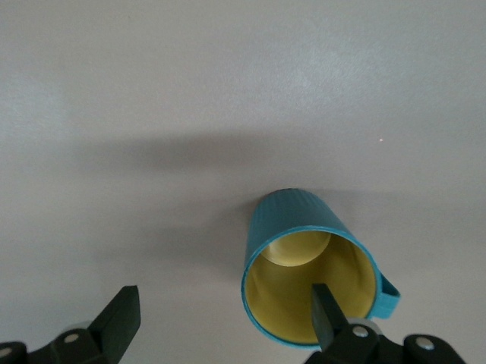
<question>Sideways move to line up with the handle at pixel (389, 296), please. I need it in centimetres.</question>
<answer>It comes to 10.3 centimetres right.</answer>
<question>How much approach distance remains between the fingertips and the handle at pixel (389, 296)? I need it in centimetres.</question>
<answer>Around 1.8 centimetres forward.</answer>
